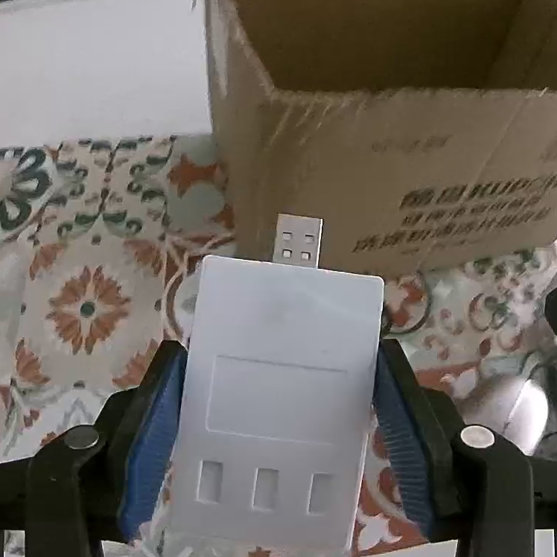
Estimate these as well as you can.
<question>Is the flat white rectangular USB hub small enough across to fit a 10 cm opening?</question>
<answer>Yes</answer>
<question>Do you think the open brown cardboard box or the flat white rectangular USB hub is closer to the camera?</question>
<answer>Looks like the flat white rectangular USB hub.</answer>
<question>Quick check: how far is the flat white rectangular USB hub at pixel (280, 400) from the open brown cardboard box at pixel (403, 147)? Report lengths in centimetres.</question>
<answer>Around 10.4 cm, point to point.</answer>
